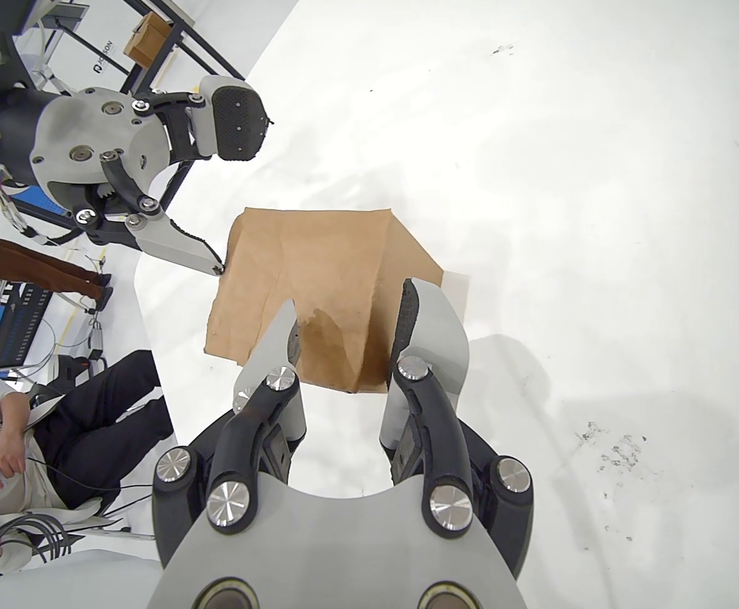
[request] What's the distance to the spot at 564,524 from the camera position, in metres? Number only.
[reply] 0.138
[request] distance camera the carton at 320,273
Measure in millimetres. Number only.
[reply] 132
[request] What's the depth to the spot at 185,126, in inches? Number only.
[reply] 7.2
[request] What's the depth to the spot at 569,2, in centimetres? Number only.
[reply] 19.3
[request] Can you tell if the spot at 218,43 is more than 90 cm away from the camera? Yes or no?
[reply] yes
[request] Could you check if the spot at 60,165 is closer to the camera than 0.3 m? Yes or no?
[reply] yes
